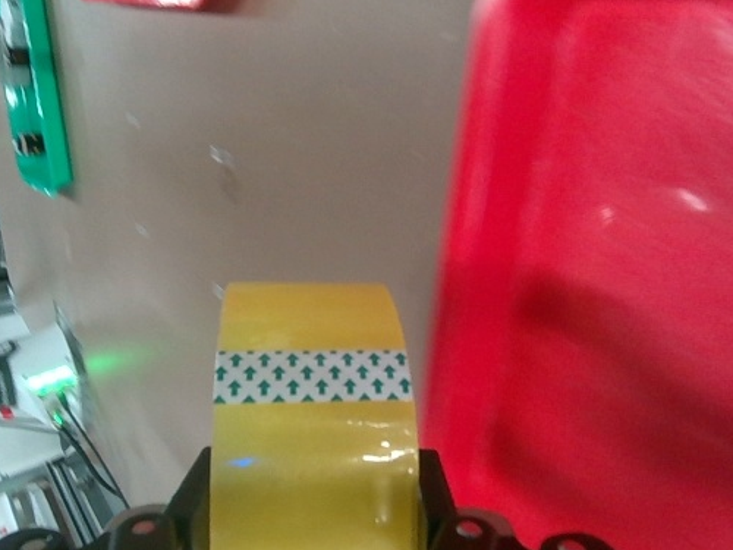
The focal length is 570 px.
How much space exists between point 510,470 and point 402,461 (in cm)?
17.5

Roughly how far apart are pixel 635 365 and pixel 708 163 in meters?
0.084

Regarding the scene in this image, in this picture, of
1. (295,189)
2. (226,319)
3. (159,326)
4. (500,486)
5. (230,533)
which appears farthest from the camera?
(159,326)

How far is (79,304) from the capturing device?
0.999 m

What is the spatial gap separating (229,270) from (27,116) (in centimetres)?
72.3

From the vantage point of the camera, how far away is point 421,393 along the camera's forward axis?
33.8 cm

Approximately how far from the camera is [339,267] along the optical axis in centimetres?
37.7

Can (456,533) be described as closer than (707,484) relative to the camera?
Yes

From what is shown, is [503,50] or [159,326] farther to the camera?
[159,326]

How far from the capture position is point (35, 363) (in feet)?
3.559

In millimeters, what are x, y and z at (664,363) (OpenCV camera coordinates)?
(117, 34, 222)

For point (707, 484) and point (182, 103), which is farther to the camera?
point (182, 103)

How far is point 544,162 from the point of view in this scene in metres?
0.243

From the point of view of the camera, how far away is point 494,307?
0.269 m

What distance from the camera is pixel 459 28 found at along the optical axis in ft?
0.872

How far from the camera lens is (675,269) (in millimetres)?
212

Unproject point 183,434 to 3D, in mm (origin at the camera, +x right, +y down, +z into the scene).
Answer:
(-225, 197, 696)

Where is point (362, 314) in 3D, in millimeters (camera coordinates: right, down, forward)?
(-1, 12, 169)

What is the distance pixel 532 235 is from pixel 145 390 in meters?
0.674

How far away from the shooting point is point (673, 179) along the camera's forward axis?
8.09 inches

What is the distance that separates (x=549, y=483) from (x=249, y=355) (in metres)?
0.190

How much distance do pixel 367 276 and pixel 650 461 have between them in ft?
0.609

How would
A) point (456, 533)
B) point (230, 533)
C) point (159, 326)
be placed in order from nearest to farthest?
point (456, 533) < point (230, 533) < point (159, 326)
